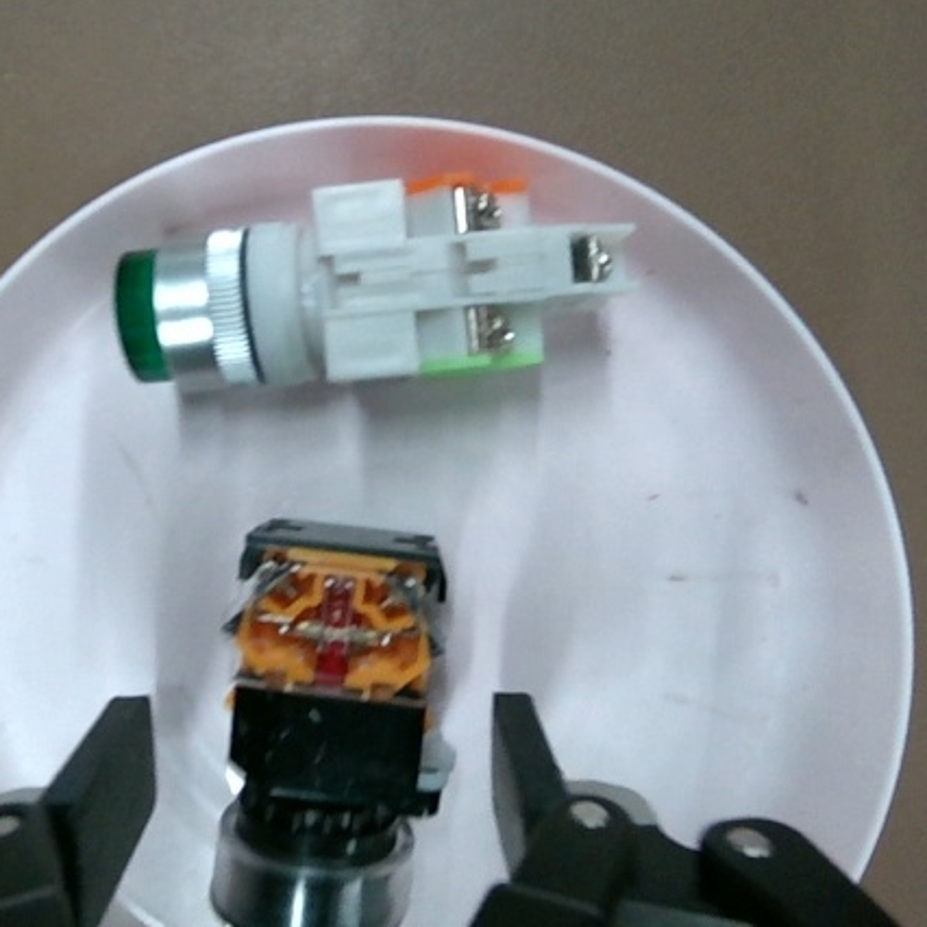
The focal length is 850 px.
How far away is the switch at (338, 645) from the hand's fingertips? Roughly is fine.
Approximately 3 cm
